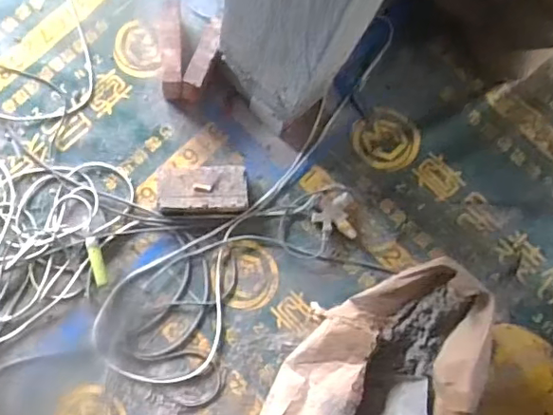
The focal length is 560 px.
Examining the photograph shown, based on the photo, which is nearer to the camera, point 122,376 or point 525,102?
point 122,376

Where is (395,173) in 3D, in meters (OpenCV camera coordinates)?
(0.272, -0.079, 1.421)

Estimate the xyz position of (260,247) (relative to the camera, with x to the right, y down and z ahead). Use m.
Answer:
(-0.045, 0.096, 1.346)

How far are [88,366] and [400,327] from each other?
0.700m

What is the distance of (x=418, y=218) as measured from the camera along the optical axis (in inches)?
55.97

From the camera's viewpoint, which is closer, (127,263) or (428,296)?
(428,296)

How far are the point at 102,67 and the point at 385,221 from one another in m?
0.791

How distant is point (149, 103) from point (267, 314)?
594 millimetres

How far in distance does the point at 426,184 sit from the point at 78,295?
0.866 meters

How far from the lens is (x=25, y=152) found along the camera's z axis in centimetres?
130.2

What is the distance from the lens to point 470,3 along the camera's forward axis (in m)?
1.321

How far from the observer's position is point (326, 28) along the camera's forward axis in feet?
3.076

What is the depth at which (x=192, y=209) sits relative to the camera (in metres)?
1.305

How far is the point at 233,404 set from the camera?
4.154 ft

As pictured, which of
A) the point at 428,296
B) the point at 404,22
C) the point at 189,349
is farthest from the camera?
the point at 404,22

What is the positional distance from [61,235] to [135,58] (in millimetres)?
486

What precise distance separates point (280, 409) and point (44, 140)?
83.9 cm

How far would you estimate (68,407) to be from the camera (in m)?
1.182

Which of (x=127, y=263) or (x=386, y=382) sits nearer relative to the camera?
(x=386, y=382)

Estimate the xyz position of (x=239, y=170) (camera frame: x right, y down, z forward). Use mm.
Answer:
(-93, -86, 1329)

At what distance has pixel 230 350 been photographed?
129.8cm

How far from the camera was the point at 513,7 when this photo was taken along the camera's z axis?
1.257m

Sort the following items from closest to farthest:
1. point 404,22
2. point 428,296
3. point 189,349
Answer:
point 428,296 → point 189,349 → point 404,22
